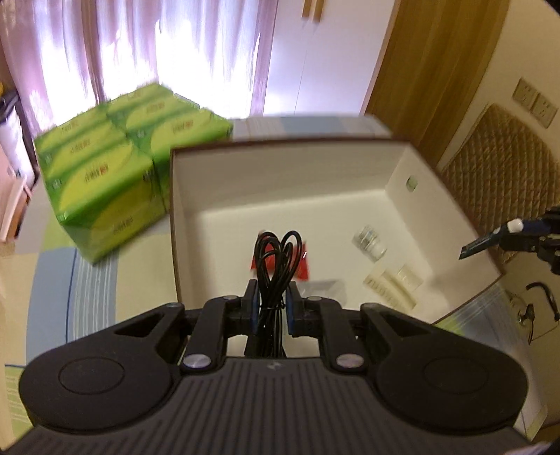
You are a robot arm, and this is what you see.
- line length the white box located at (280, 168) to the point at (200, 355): 11.4 inches
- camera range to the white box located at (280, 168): 13.0 inches
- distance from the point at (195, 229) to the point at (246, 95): 49.0 inches
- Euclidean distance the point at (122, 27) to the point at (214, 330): 53.6 inches
